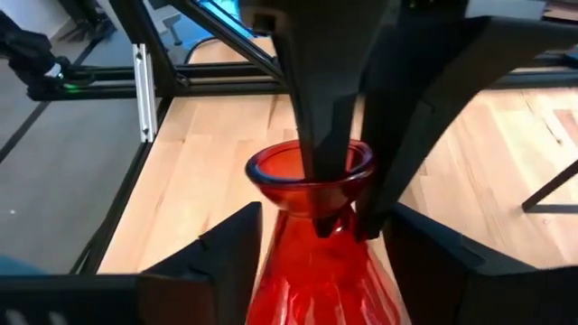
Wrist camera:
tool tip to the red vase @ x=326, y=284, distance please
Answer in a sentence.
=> Measured at the fingertips, my distance to the red vase @ x=326, y=284 is 1.0 in.
